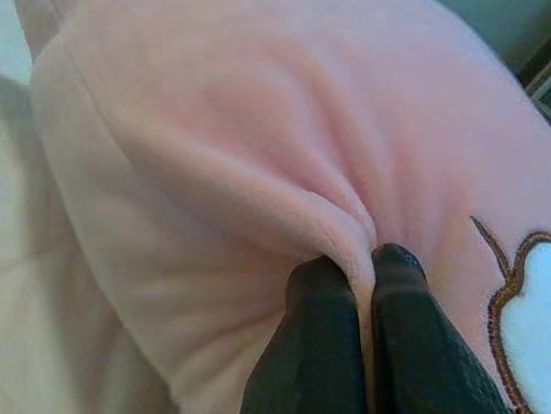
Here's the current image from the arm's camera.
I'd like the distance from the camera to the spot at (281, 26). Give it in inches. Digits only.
5.3
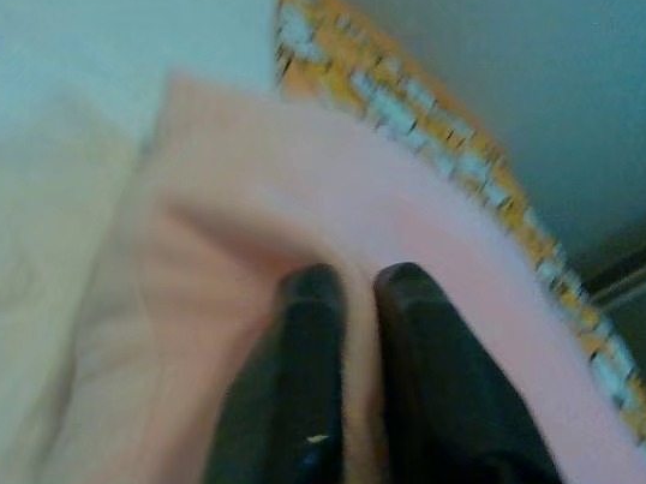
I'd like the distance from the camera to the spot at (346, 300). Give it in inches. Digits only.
3.3
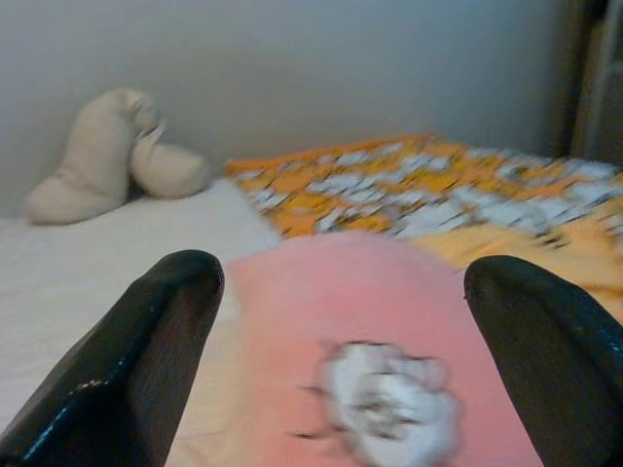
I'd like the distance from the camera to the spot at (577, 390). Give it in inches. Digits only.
2.5
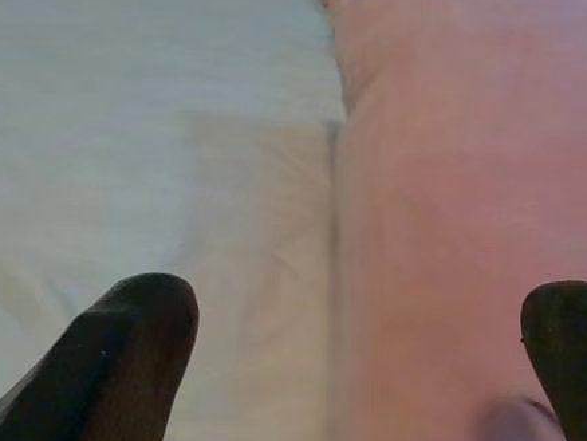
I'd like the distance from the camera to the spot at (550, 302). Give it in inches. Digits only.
3.7
